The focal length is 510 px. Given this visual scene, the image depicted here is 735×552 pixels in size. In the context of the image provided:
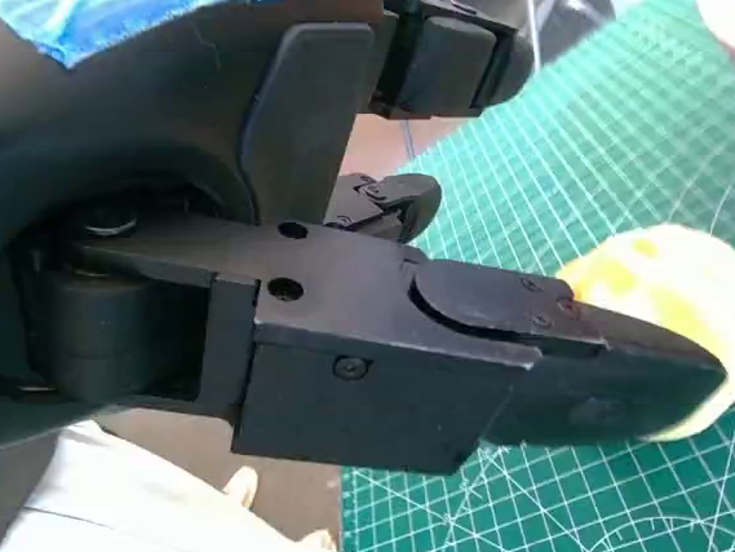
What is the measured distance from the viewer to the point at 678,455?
16.7 cm

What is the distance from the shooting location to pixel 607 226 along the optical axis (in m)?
0.247

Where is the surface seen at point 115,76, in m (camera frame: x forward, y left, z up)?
(0.051, 0.025, 0.020)

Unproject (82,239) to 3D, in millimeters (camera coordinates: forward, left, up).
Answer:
(54, 30, 4)

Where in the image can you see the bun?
[669, 287]

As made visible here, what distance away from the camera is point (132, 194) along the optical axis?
0.061 m

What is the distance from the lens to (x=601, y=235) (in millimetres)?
247

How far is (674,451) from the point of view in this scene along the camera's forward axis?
0.168m

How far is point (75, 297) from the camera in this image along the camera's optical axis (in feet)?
0.175

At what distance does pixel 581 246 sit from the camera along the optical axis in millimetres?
251

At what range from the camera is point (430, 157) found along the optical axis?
1.299 feet
